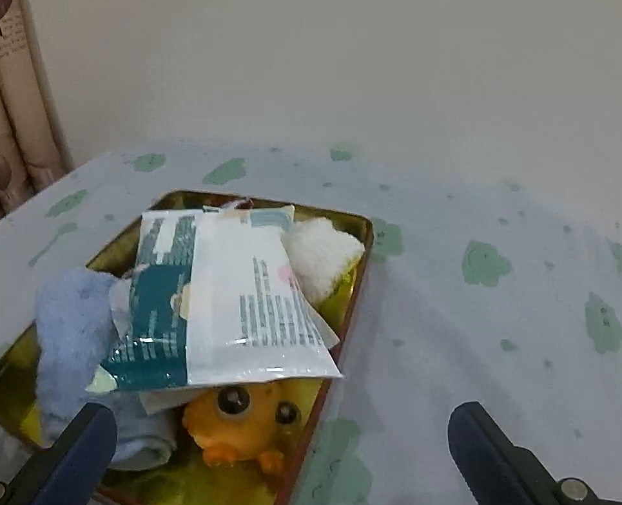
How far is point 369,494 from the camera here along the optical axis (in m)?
0.173

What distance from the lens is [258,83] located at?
0.483m

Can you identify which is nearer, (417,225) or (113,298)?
(113,298)

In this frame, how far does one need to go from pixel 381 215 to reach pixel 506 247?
0.125 m

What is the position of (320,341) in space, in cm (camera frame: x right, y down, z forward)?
(0.4, 3.4, 14.9)

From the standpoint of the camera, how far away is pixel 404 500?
17.0 cm

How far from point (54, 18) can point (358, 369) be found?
76.1 centimetres

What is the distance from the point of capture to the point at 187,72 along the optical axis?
1.675ft

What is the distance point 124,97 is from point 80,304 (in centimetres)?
53.0

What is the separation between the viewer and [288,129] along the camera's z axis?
50.7 cm

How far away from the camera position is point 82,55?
555 millimetres

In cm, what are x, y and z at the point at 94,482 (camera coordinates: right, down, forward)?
(-5.4, 5.6, 7.6)

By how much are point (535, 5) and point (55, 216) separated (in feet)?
1.906

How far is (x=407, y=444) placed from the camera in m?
0.196

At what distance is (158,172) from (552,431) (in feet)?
1.586

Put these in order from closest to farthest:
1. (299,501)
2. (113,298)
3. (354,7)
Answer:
(299,501) < (113,298) < (354,7)

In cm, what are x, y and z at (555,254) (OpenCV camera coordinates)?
(23.8, -0.4, 33.5)

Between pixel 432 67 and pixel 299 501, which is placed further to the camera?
pixel 432 67

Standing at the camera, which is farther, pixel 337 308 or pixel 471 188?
pixel 471 188

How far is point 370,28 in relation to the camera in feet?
1.287

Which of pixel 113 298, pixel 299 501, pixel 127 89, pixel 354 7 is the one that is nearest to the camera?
pixel 299 501

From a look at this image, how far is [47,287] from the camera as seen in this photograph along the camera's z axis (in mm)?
183

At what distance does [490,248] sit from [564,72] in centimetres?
21.8
